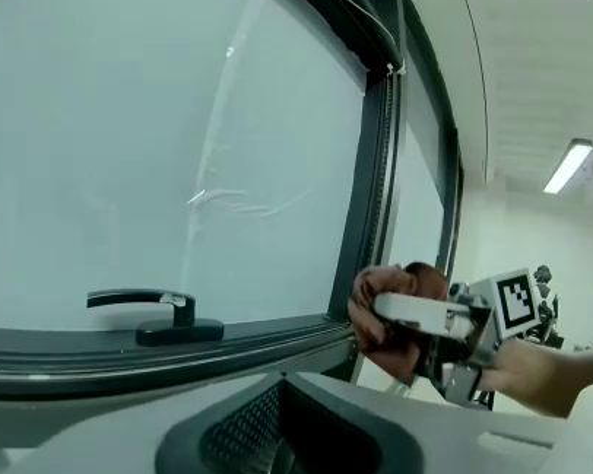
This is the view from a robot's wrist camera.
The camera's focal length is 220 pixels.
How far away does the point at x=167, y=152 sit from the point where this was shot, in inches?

Around 10.2 in.

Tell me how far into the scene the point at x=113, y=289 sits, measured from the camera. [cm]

Looks like 21.5 cm.

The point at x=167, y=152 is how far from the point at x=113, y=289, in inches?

It's about 7.4 in.

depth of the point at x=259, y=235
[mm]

It's 380 mm away.

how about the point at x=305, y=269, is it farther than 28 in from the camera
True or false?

false

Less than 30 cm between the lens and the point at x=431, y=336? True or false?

true

